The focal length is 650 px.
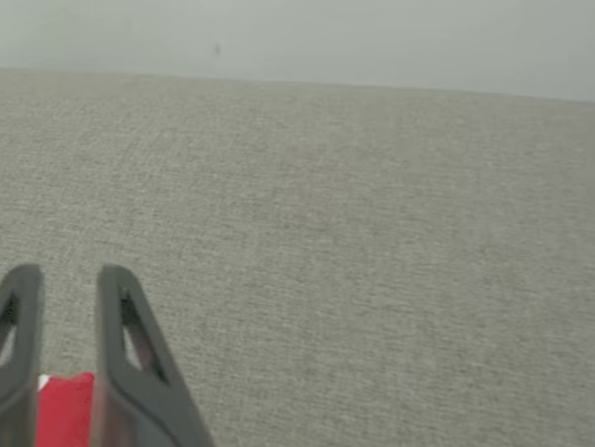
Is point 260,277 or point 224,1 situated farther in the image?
point 224,1

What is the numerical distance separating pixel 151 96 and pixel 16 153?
87 millimetres

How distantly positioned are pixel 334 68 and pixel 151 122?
1.143 ft

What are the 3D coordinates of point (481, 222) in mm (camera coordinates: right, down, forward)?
(67, -1, 287)

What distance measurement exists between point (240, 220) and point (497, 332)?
3.77 inches

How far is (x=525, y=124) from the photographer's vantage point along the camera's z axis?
0.35 metres

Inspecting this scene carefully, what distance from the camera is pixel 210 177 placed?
29.6cm

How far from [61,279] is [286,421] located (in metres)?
0.10

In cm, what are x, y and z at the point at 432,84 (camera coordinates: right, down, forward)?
(11.7, -12.8, 66.1)

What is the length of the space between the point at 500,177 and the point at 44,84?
23.8cm

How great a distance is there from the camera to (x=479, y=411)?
22.1 centimetres

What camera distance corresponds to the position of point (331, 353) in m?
0.23

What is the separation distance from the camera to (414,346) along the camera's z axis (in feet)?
0.77

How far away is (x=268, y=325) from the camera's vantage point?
233 millimetres

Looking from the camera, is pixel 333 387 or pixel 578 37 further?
pixel 578 37

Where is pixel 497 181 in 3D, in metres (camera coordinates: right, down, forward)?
(0.079, -0.018, 0.310)

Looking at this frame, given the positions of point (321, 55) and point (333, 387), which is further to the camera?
point (321, 55)

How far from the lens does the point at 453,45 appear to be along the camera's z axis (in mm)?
636

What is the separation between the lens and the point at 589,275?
0.27 metres

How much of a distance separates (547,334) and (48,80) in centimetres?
27.6

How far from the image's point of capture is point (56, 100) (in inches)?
13.52
